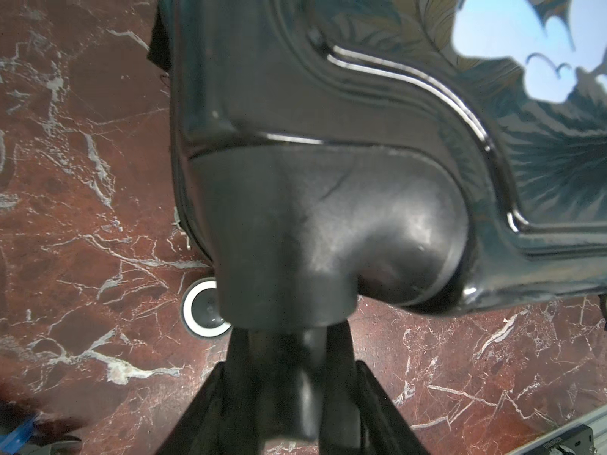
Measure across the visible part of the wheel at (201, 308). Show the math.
Real span ≈ 5.6 cm
Opposite edges: (193, 283), (211, 338)
Apparent span = √((211 − 193)² + (338 − 283)²) = 58 px
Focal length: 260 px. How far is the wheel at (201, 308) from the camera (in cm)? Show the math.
Depth = focal length × real span ÷ apparent span = 260 × 5.6 ÷ 58 = 25.1 cm
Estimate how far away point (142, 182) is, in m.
0.256
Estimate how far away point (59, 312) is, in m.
0.235
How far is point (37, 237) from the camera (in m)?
0.231
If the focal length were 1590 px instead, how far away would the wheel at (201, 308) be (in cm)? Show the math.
Depth = focal length × real span ÷ apparent span = 1590 × 5.6 ÷ 58 = 153.5 cm
